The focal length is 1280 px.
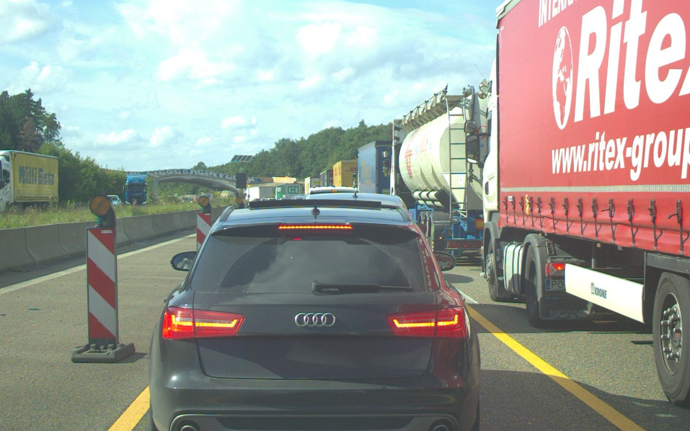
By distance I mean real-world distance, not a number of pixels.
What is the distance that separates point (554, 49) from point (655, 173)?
14.7 feet

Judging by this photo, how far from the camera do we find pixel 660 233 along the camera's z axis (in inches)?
372

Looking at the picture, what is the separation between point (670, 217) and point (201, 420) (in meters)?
4.05

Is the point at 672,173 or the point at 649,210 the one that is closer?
the point at 672,173

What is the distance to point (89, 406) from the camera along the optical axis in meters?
9.12

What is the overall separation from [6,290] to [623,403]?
502 inches

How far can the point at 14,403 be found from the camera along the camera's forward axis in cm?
927

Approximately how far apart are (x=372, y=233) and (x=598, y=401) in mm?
3515

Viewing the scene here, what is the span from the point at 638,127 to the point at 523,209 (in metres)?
5.97

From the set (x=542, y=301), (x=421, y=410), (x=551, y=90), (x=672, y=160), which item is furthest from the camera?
(x=542, y=301)

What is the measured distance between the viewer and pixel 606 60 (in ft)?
36.9

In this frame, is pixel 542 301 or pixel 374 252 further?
pixel 542 301

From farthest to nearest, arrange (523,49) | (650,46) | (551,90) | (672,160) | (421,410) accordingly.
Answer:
(523,49)
(551,90)
(650,46)
(672,160)
(421,410)

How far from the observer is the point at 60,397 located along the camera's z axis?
9.59m

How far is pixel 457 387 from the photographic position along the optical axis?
6.44 m

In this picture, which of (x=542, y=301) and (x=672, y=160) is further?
(x=542, y=301)

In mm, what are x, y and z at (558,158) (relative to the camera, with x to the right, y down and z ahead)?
(2253, -599, 13498)

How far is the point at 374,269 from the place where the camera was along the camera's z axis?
6618 mm

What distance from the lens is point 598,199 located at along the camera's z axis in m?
11.5

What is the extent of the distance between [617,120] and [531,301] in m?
5.73

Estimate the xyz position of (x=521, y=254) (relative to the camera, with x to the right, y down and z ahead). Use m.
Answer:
(2.28, 0.51, 16.51)

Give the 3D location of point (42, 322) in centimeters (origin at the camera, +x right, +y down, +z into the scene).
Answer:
(-359, 126, 1514)

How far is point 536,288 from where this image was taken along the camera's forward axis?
15.3 m
